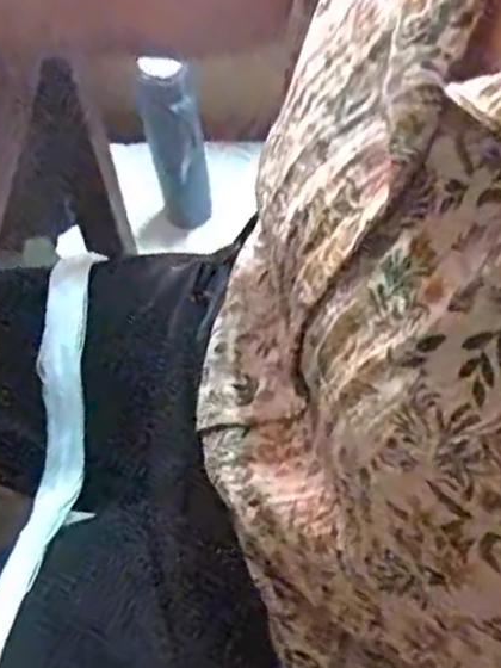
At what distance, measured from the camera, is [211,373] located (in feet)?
1.283

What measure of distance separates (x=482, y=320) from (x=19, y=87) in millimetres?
535

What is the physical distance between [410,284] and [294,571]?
0.476ft

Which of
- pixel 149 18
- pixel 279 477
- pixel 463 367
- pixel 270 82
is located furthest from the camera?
pixel 270 82

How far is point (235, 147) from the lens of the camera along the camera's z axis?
1223mm

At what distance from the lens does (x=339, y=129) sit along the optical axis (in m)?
0.272

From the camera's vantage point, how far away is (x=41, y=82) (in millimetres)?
679

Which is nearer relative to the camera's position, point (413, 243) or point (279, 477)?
point (413, 243)

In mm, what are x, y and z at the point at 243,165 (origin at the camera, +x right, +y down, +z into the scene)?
(-9, -246, 1226)

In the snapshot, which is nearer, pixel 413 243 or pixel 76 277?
pixel 413 243

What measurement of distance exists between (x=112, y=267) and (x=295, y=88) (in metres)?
0.295

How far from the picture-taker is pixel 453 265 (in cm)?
20.9

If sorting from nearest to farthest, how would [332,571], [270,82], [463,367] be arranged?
[463,367]
[332,571]
[270,82]

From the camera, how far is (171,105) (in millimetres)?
984

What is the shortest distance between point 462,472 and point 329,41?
168mm

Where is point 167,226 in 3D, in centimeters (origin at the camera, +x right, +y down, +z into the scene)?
(-11.0, -14.3, 112.3)

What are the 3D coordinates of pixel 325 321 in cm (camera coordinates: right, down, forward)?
(2.4, -0.4, 25.8)

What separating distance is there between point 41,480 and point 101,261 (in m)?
0.157

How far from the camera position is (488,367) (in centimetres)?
19.5

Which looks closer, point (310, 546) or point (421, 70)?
point (421, 70)

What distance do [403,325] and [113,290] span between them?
37.7cm

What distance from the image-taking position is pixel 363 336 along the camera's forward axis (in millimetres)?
238

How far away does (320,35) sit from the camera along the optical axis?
1.014ft
